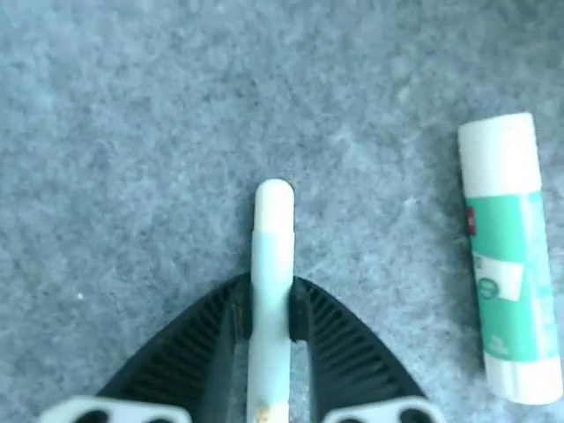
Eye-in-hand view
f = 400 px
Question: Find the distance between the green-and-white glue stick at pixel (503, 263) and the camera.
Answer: Approx. 4.4 in

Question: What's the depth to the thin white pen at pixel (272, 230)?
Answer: Approx. 4.3 in

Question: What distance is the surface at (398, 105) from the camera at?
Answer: Approx. 4.9 in

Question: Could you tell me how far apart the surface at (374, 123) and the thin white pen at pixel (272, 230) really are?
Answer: Approx. 1.8 in

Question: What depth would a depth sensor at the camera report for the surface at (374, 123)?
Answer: Approx. 4.8 in

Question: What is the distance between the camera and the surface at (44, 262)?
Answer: Approx. 4.5 in

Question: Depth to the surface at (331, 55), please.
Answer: Approx. 4.8 in

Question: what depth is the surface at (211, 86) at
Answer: Approx. 4.6 in

